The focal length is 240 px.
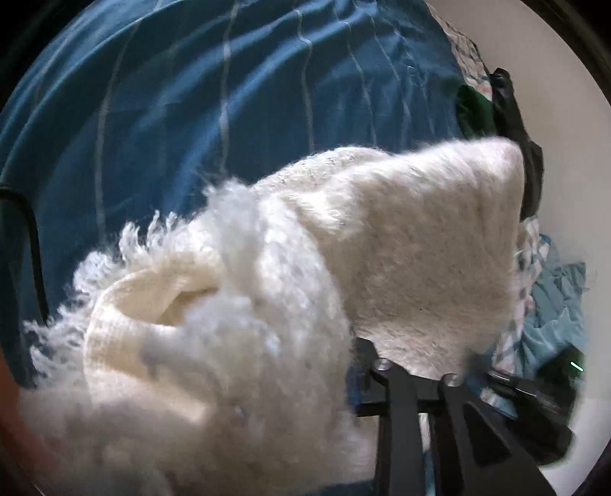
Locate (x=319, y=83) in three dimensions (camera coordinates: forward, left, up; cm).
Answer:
(16.8, -1.2, 15.8)

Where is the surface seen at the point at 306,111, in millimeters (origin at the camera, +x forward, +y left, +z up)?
(162, 0, 118)

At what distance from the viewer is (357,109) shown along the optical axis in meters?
0.20

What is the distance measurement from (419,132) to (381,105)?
0.08 m

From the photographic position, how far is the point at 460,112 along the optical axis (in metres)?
0.38

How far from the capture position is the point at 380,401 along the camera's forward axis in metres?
0.07

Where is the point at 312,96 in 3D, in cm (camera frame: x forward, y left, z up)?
(16.5, -0.6, 13.8)

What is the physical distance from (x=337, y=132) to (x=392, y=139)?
0.09 meters

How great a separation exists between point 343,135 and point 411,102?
177mm

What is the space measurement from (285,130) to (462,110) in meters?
0.52

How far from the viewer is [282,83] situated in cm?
14.7

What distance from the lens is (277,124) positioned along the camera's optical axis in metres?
0.15

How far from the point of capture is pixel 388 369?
76mm

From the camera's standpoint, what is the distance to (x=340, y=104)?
0.18 metres

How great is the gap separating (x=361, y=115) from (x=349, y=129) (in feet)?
0.10

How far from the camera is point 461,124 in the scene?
0.36 m

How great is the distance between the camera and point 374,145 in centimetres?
21.0
